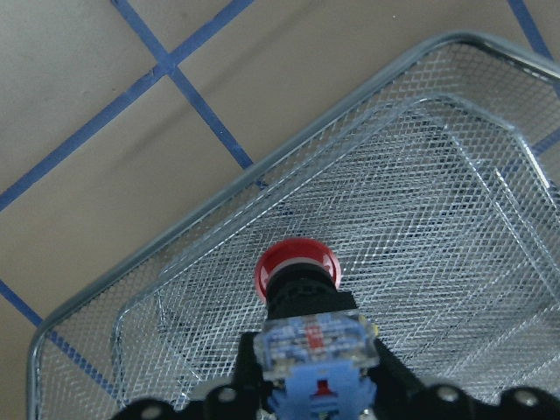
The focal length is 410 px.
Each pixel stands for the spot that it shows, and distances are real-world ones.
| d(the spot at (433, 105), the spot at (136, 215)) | 10.1 inches. |
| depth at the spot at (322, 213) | 13.0 inches. |
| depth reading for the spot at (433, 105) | 12.5 inches. |
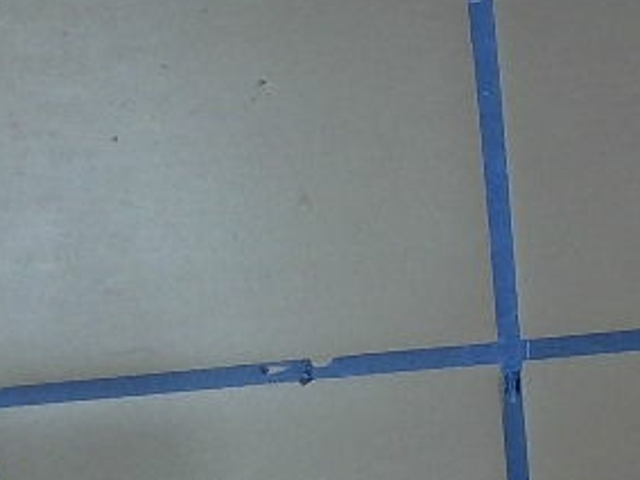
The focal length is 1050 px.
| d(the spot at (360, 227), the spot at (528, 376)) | 4.0 inches. |
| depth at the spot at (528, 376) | 18.3 inches. |
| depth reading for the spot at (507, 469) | 18.9 inches. |
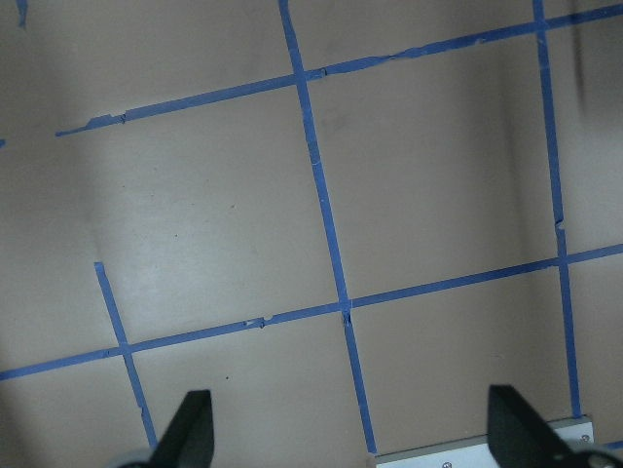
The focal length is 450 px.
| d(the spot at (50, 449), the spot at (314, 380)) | 12.5 inches. |
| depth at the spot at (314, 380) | 19.9 inches. |
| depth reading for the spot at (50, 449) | 20.5 inches. |
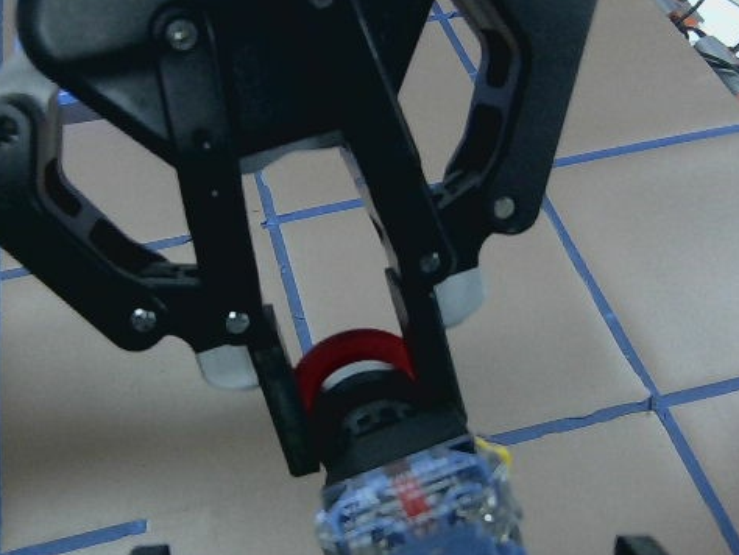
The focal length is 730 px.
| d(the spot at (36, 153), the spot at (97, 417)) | 16.6 inches. |
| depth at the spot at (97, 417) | 20.5 inches. |
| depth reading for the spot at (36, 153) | 5.5 inches. |
